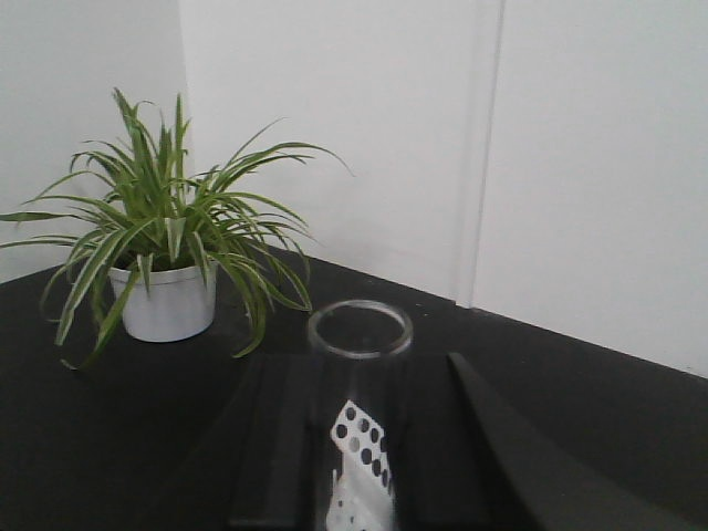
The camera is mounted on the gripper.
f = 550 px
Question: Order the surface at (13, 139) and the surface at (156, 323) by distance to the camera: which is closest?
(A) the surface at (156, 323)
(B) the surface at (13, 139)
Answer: (A) the surface at (156, 323)

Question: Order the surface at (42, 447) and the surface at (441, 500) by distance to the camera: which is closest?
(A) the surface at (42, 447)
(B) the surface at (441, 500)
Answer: (B) the surface at (441, 500)

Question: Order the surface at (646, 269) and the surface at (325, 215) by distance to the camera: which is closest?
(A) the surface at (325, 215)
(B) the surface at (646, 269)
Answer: (B) the surface at (646, 269)

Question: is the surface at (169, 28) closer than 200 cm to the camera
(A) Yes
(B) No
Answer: (A) Yes

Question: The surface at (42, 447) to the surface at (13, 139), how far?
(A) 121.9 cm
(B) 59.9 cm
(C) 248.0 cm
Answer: (B) 59.9 cm

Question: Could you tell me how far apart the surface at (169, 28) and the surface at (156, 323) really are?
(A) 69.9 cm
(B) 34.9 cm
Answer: (A) 69.9 cm

